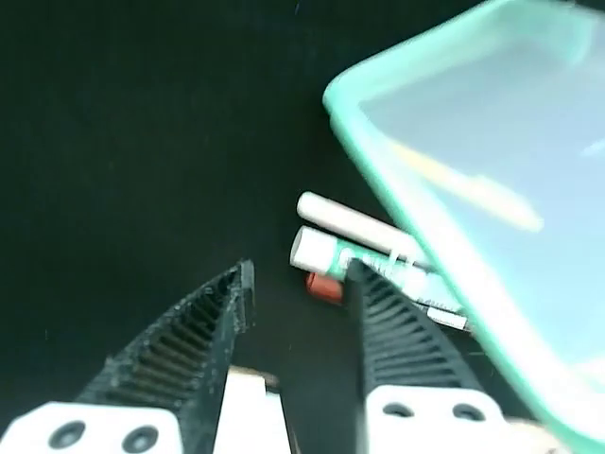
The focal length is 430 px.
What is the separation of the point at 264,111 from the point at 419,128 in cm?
9.9

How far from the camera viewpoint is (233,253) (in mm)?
272

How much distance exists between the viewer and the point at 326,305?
10.48 inches

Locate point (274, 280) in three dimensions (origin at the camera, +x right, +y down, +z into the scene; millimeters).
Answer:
(-17, 34, 269)

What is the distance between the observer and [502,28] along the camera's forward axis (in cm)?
26.2

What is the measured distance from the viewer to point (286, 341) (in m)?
0.265

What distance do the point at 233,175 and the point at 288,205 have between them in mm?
41

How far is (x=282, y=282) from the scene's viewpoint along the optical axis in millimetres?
268

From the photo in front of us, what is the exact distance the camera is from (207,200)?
0.900 ft

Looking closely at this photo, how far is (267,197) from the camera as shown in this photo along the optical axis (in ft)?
0.895

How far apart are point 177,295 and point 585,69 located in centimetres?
28.6

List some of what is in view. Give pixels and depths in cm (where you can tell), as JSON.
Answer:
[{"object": "pouch", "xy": [492, 181]}, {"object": "white pen", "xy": [349, 222], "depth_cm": 26.7}]

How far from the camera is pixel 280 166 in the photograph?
273mm

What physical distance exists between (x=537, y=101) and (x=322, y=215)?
145 mm

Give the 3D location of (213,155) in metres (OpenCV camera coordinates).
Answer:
(-0.058, -0.046, 0.277)
